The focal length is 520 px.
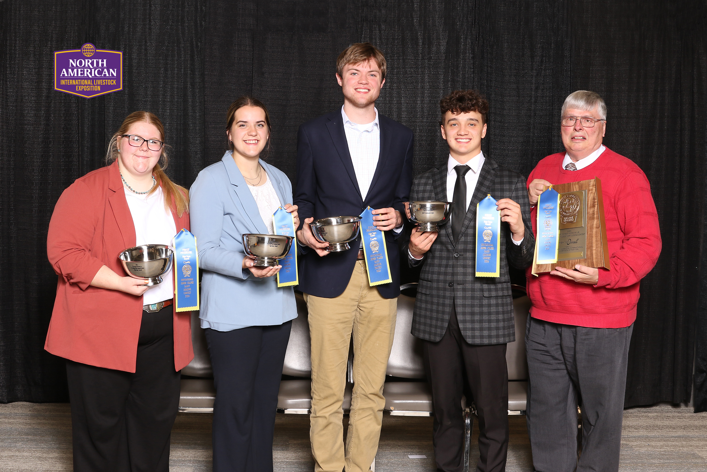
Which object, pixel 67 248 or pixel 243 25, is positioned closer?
pixel 67 248

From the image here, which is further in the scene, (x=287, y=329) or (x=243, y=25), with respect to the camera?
(x=243, y=25)

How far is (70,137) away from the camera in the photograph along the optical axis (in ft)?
11.7

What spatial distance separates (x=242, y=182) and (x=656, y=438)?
2.90 m

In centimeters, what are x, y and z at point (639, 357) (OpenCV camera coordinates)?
(197, 84, 359)

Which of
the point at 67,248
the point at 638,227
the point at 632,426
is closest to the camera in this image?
the point at 67,248

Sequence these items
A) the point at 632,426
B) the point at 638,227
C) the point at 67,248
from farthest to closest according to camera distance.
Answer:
1. the point at 632,426
2. the point at 638,227
3. the point at 67,248

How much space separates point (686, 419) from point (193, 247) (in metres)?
3.40

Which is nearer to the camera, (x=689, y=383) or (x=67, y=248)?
(x=67, y=248)

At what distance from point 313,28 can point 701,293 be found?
10.5 ft

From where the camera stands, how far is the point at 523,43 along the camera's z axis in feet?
11.2

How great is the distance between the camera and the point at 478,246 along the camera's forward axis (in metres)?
2.13

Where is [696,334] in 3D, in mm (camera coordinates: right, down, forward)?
(2398, 688, 3637)

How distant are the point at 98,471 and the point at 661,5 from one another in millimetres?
4218

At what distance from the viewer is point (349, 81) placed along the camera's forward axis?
2.29 meters

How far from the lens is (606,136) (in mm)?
3559

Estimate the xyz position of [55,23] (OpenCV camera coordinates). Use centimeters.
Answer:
(-201, -144, 352)

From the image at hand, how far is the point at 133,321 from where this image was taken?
1.92 m

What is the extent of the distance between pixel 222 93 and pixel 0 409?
256 cm

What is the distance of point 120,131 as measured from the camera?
6.63ft

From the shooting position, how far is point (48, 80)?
3543mm

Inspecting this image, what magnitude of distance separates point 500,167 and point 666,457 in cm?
197

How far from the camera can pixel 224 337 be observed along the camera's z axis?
2.08 m
